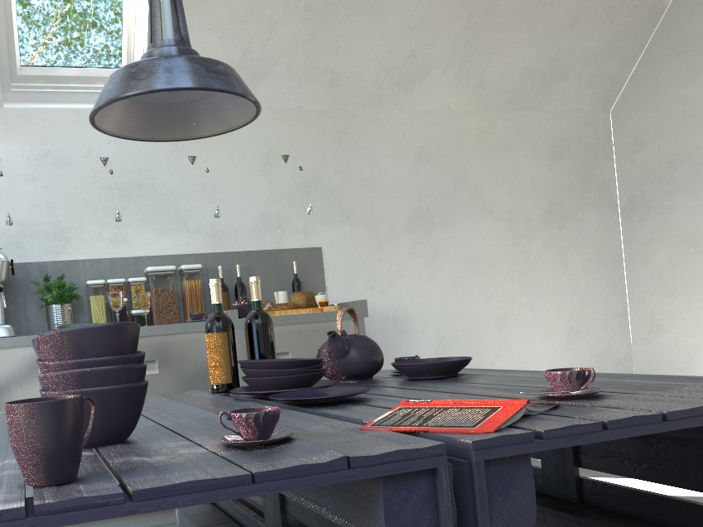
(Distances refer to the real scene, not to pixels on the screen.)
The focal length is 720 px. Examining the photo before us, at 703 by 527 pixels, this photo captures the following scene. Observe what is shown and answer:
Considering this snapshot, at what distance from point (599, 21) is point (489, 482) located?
481 centimetres

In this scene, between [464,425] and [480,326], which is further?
[480,326]

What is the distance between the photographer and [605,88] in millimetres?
5645

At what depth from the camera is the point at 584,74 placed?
5.47 m

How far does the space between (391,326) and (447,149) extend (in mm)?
1290

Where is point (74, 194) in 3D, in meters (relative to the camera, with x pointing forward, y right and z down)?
(4.07, -1.59, -0.41)

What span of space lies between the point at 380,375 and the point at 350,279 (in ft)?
7.81

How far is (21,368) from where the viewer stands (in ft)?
10.9

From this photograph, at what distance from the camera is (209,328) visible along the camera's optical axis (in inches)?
83.2

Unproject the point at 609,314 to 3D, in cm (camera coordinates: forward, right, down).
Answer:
(562, 187, 39)

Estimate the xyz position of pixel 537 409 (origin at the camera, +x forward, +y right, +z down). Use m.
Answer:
(1.23, 0.30, 0.24)

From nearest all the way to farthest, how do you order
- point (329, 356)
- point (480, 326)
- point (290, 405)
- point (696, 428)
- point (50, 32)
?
point (696, 428), point (290, 405), point (329, 356), point (50, 32), point (480, 326)

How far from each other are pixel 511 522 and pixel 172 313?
131 inches

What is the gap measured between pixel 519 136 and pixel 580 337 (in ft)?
4.90

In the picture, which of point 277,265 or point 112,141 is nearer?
point 112,141

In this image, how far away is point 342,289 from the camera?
15.5ft

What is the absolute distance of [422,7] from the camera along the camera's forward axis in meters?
4.63

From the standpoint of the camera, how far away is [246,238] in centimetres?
449

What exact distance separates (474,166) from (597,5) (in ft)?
4.01

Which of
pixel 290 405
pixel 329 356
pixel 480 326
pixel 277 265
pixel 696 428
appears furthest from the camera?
pixel 480 326

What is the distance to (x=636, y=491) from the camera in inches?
69.6

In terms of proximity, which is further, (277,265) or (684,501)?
(277,265)

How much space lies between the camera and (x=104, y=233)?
412 cm
